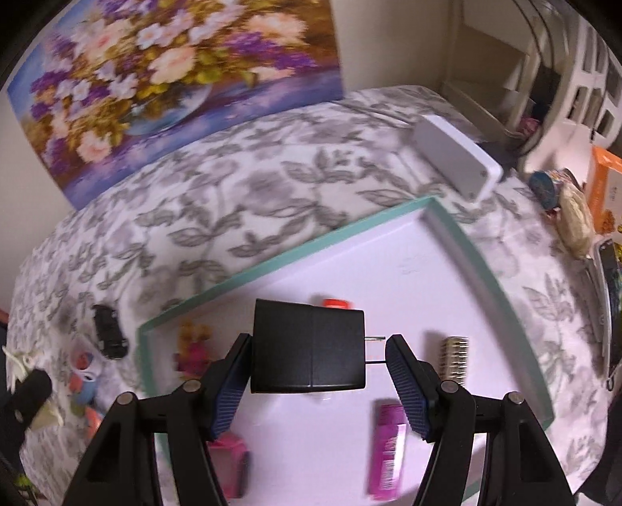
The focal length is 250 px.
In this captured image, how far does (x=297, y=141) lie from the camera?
0.984 feet

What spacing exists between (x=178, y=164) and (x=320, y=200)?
0.245 metres

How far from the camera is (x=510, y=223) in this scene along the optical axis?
0.208 metres

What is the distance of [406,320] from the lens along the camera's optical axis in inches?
6.91

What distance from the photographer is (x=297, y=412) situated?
0.153 m

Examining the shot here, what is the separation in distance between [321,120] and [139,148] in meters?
0.313

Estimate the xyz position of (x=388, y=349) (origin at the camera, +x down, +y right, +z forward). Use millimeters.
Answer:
(44, 36, 103)

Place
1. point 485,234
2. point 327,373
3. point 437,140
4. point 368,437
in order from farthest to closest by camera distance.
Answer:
1. point 437,140
2. point 485,234
3. point 368,437
4. point 327,373

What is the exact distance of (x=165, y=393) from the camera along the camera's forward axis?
0.539 feet

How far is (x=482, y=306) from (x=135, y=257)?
37.5cm

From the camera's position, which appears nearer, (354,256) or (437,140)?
(354,256)

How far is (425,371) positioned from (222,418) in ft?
0.246

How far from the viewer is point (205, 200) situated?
0.271m

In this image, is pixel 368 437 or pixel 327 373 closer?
pixel 327 373

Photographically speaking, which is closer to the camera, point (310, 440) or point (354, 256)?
point (310, 440)

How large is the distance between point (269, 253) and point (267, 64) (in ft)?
0.946

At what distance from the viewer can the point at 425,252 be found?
0.201 meters

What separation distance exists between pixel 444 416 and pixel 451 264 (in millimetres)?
165

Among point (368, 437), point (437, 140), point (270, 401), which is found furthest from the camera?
point (437, 140)

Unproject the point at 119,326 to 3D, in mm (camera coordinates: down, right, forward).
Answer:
(77, -218, 207)

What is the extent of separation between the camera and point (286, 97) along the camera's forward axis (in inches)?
13.04

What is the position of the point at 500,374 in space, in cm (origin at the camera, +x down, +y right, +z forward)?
(9.6, 15.7, 13.9)

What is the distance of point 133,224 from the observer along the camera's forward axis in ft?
0.888
